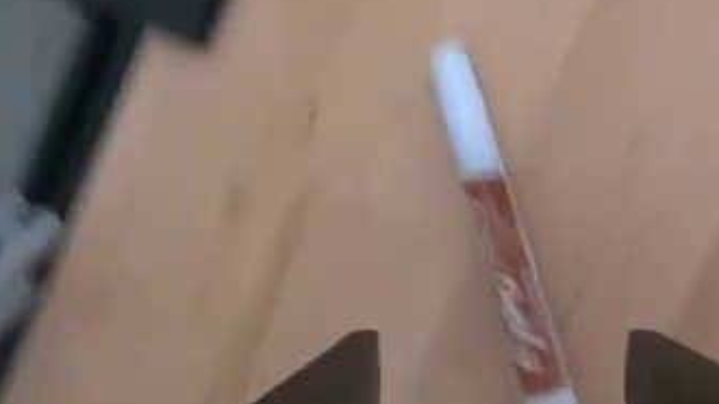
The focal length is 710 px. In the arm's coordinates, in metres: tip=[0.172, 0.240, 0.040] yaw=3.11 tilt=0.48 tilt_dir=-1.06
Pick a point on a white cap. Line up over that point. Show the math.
White cap: at (465, 111)
Going straight down, the gripper lands at: (551, 331)
Offset right in the picture: about -0.018 m
Offset up in the picture: about 0.050 m
Picture right, in the arm's axes = (cos(yaw), sin(yaw)) = (cos(3.11), sin(3.11)) = (-1.000, 0.032)
Picture up, in the arm's axes = (-sin(yaw), cos(yaw)) = (-0.032, -1.000)
Move = offset right * picture right + offset up * picture up = -0.018 * (-1.000, 0.032) + 0.050 * (-0.032, -1.000) = (0.016, -0.051) m
Goal = tip + move = (0.172, 0.240) + (0.016, -0.051) = (0.188, 0.189) m
Distance to move = sqrt(0.016^2 + (-0.051)^2) = 0.053 m
Lined up already (within 0.02 m)? 0.053 >= 0.02, so no
